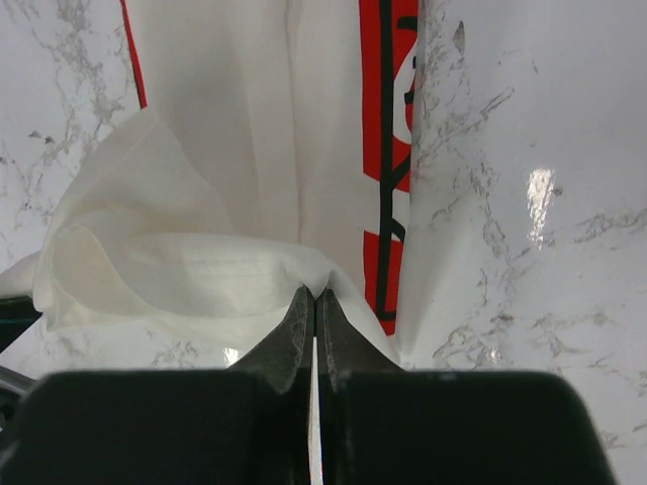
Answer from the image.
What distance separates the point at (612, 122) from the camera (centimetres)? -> Maybe 18.8 centimetres.
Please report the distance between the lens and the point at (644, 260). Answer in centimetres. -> It's roughly 20.1 centimetres from the lens.
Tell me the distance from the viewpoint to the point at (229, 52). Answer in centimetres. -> Depth: 24.4 centimetres.
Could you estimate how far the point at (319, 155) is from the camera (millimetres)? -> Roughly 245 millimetres from the viewpoint.
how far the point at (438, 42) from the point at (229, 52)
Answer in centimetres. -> I'd say 12.5 centimetres.
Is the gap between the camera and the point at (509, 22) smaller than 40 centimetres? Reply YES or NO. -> YES
